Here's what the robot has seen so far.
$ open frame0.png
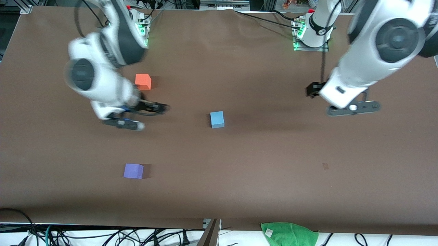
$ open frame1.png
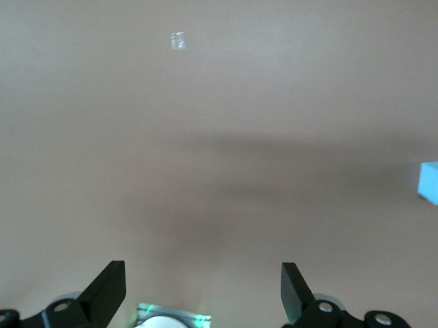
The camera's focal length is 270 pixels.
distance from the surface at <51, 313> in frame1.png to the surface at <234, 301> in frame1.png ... 655 mm
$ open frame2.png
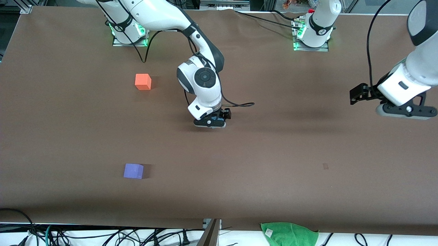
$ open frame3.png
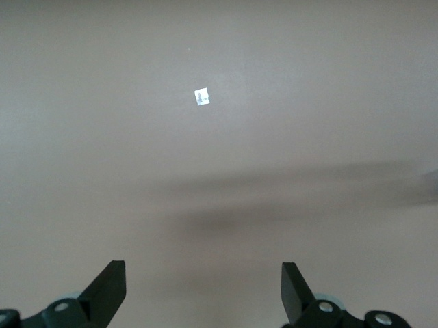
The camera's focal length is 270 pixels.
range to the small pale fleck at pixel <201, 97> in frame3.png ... 523 mm
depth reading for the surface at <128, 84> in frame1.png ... 533 mm
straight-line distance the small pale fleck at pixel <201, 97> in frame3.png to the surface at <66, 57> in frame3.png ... 276 mm
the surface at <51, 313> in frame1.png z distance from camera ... 100 mm
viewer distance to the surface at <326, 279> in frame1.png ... 617 mm
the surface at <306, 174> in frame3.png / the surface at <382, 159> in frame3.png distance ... 155 mm
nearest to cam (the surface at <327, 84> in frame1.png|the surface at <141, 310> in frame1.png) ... The surface at <327, 84> in frame1.png
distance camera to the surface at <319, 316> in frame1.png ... 98 mm
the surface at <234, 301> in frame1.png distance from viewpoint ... 679 mm
